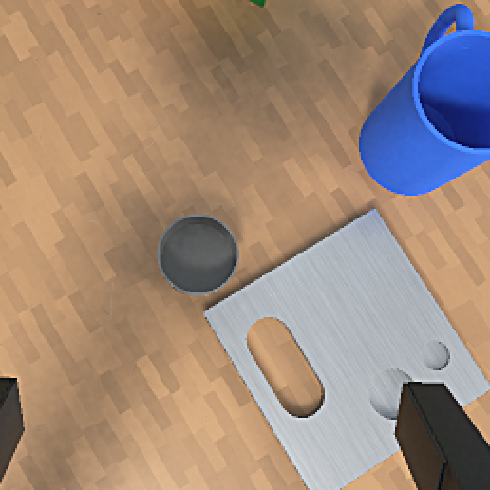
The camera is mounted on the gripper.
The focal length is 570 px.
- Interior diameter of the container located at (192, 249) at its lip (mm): 50 millimeters
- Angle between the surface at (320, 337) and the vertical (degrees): 90 deg
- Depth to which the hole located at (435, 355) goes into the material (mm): 4 millimeters
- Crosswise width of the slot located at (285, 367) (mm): 31 millimeters
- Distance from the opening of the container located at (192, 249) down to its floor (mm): 26 millimeters
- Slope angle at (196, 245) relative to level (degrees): 0 deg
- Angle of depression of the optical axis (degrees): 80 deg
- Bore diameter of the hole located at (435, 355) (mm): 20 millimeters
